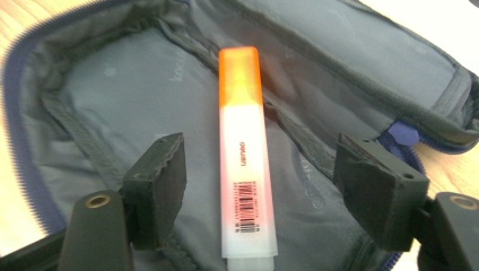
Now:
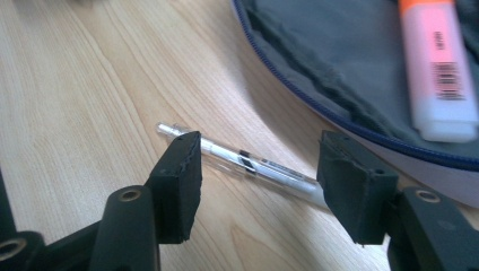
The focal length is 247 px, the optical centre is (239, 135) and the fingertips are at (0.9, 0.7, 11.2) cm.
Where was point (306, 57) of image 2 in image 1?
[123, 170]
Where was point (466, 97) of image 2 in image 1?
[260, 227]
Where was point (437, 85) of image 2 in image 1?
[236, 212]
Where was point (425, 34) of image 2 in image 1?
[233, 145]
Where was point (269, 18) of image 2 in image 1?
[88, 120]
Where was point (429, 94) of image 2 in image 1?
[229, 224]
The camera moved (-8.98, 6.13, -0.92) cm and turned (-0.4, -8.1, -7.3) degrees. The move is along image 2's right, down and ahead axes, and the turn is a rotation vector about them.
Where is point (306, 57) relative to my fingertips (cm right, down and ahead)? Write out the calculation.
In image 1: (123, 170)
Lens distortion: small
Corrected for the turn = (123, 170) rotated by (0.4, 8.1, 7.3) degrees = (160, 154)
Shift in x = 160 − 306 = -146 px
Pixels from centre = 160 − 239 = -79 px
Depth = (focal length × move right − pixels from centre × move ahead) ÷ shift = (247 × (-8.98) − (-79) × (-0.92)) ÷ (-146) = (-2218.06 − 72.68) ÷ (-146) = -2290.74 ÷ (-146) = 15.7 cm
Right of the camera = (x − centre x) × depth ÷ focal length = (306 − 239) × 15.7 ÷ 247 = 4.3 cm
Down from the camera = (y − centre y) × depth ÷ focal length = (57 − 135) × 15.7 ÷ 247 = -5.0 cm
Offset = (right, down, depth) − fingertips = (4.3, -5.0, 15.7) − (0.9, 0.7, 11.2) = (3.4, -5.7, 4.5) cm
Between the fingers? no
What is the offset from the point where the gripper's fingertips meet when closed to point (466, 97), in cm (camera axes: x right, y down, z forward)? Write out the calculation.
In image 1: (260, 227)
Lens distortion: small
Corrected for the turn = (260, 227) rotated by (0.4, 8.1, 7.3) degrees = (284, 231)
Shift in x = 284 − 466 = -182 px
Pixels from centre = 284 − 239 = 45 px
Depth = (focal length × move right − pixels from centre × move ahead) ÷ shift = (247 × (-8.98) − 45 × (-0.92)) ÷ (-182) = (-2218.06 − (-41.4)) ÷ (-182) = -2176.66 ÷ (-182) = 12.0 cm
Right of the camera ≈ 11.2 cm
Down from the camera ≈ -1.8 cm
Offset = (right, down, depth) − fingertips = (11.2, -1.8, 12.0) − (0.9, 0.7, 11.2) = (10.3, -2.5, 0.8) cm
Between the fingers? no
